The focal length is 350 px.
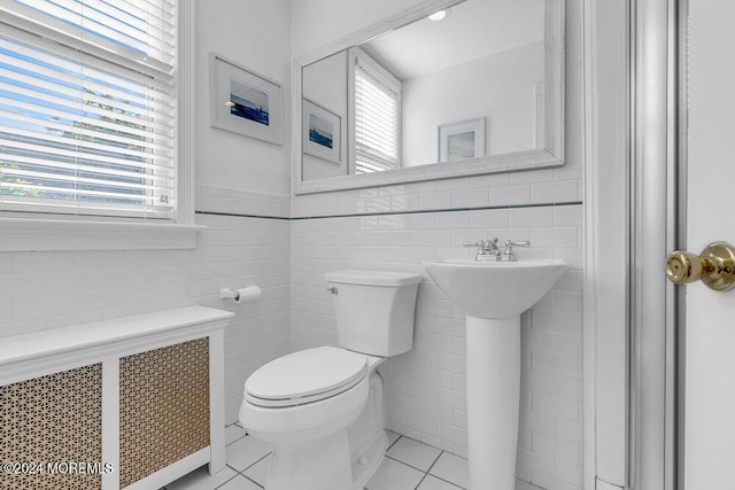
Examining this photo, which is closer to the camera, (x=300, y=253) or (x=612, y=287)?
(x=612, y=287)

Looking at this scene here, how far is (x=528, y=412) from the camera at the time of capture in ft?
4.57

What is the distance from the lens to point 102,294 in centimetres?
136

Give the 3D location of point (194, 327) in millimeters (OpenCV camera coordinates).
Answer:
(-679, 325, 1369)

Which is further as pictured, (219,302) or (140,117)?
(219,302)

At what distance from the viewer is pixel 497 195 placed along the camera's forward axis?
1.45 m

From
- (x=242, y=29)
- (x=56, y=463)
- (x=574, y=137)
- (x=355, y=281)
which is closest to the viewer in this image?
(x=56, y=463)

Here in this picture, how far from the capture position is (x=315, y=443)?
1.22 metres

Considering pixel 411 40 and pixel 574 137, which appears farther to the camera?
pixel 411 40

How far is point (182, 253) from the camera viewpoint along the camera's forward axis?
1612 millimetres

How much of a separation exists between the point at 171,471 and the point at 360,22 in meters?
2.21

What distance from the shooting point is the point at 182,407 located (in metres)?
1.36

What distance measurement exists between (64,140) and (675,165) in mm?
1910

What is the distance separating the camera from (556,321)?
1.33m

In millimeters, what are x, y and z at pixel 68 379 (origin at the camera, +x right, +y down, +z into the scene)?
(-918, 412, 1069)

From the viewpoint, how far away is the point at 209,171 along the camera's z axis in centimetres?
173

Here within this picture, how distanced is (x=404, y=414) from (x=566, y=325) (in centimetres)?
88

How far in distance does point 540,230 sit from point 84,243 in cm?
173

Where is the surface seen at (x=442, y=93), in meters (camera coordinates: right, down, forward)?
(0.34, -0.69, 1.59)

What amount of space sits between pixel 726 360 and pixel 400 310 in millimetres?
1144

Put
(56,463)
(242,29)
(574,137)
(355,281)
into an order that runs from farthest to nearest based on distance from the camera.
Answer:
(242,29)
(355,281)
(574,137)
(56,463)

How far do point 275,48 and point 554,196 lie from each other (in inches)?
67.8

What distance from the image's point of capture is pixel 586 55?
4.05 feet
